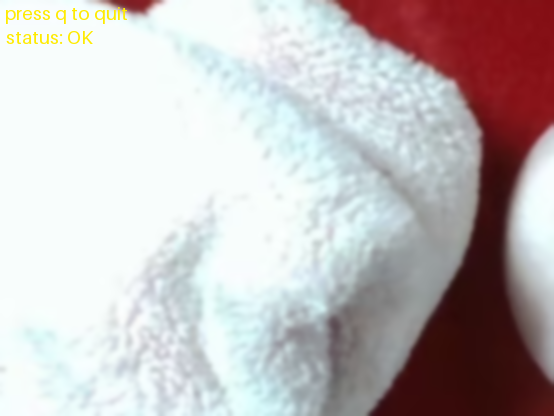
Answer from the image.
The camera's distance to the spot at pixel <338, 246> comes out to 18.5 cm.
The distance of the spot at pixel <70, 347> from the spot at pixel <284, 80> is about 5.8 cm.
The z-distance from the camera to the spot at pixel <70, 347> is 19.8 cm.
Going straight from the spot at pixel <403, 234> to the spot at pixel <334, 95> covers 3.7 cm.
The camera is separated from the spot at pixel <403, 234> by 19.1 cm.
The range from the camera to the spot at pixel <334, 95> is 21.9 cm.
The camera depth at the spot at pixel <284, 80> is 21.9 cm.
